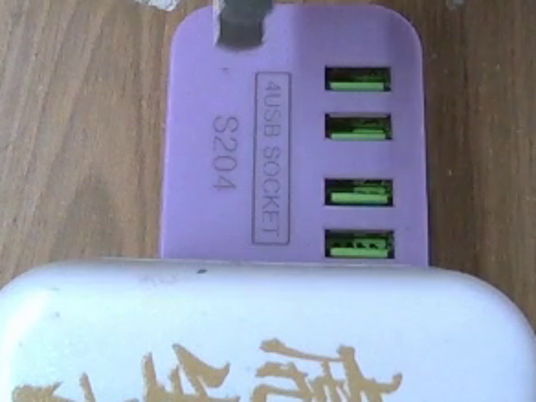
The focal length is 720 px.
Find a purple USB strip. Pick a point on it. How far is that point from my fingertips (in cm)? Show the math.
Where the fingertips would meet: pixel (250, 376), depth ≈ 9.6 cm
Purple USB strip: pixel (250, 162), depth ≈ 13.3 cm
Ahead = object depth − fingertip depth = 13.3 − 9.6 = 3.7 cm
Right of the fingertips ≈ 0.0 cm
Down from the fingertips ≈ -2.7 cm
Straight-line distance = √(ahead² + right² + down²) = √(3.7² + 0.0² + (-2.7)²) = 4.6 cm
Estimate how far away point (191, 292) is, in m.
0.07
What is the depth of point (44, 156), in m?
0.17
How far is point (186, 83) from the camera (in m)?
0.14
